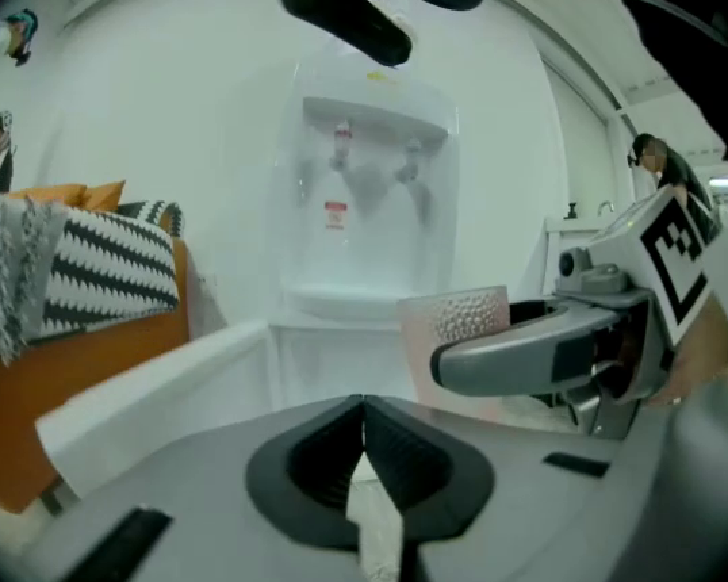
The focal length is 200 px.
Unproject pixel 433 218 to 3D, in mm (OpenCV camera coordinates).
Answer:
(118, -123, 326)

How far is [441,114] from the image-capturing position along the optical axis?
0.278 metres

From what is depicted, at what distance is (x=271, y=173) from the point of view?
249 mm

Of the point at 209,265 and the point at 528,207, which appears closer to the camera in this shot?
the point at 209,265

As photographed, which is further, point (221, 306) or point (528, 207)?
point (528, 207)

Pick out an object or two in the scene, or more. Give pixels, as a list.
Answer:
- white water dispenser (368, 180)
- black-and-white zigzag cushion (103, 267)
- orange sofa (16, 397)

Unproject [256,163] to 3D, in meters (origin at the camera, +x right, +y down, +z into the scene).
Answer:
(-0.289, -0.345, 0.462)

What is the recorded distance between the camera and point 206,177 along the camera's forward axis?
442mm

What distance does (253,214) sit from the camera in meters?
0.483

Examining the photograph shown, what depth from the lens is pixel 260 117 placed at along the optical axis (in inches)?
17.15

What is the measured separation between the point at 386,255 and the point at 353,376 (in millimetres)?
367

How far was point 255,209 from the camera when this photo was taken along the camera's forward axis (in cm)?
48.2

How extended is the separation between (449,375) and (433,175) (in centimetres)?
34.6

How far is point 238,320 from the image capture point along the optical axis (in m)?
0.521

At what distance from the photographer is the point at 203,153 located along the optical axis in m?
0.426

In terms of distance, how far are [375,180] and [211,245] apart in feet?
1.533

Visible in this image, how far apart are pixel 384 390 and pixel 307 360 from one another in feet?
0.790

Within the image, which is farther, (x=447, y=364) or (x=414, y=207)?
(x=414, y=207)
